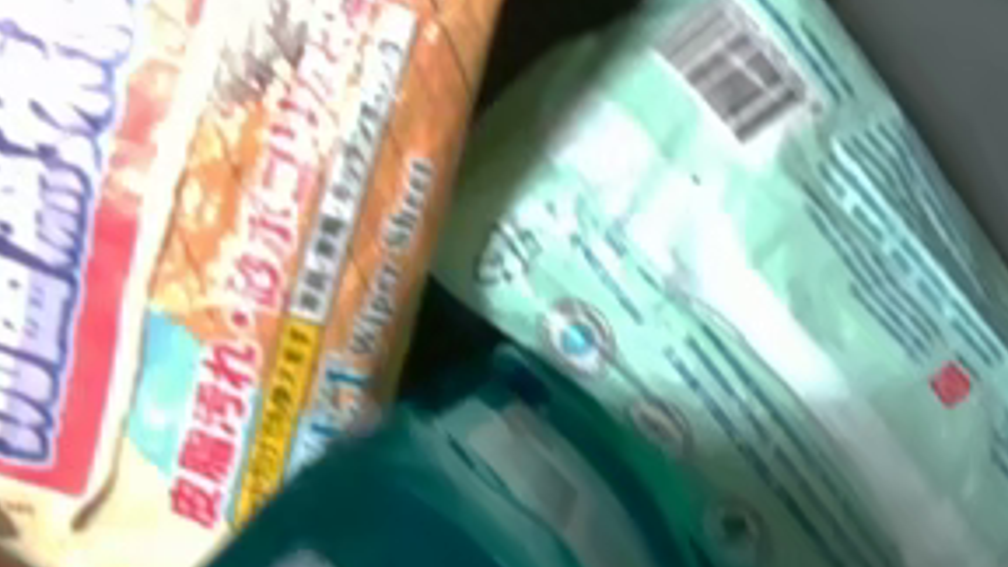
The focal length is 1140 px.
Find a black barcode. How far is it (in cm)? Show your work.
Position in the image: (715, 47)
Edges: (686, 14), (780, 118)
Size in pixels = sqrt((780 - 686)^2 + (118 - 14)^2) = 140 px
Physical size: about 2.2 cm
Distance = focal length * physical size / size in pixels = 1140 * 2.2 / 140 = 17.9 cm
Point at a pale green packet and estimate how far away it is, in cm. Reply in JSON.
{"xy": [715, 236], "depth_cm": 17.3}
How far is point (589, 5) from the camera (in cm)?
18.9
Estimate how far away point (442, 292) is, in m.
0.184
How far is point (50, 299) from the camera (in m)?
0.162
